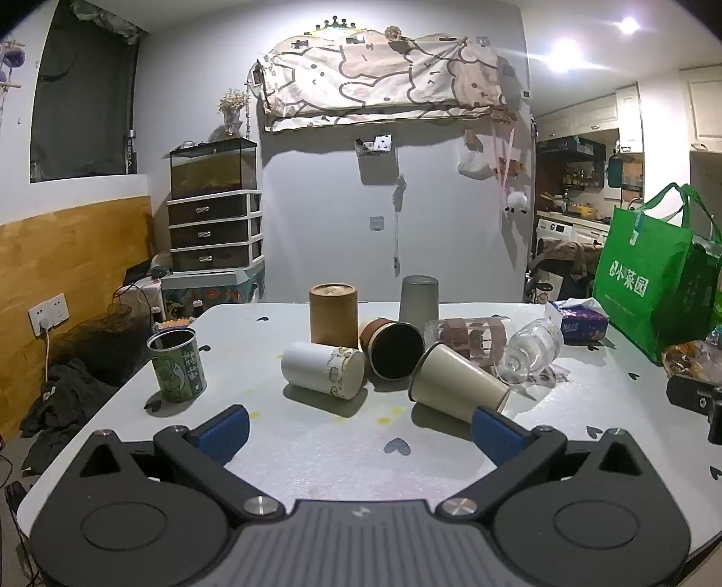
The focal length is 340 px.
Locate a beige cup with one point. (458, 383)
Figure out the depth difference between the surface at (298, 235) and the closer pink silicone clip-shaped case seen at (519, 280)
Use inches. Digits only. Not in this picture
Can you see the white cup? Yes
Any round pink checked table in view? No
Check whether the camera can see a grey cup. Yes
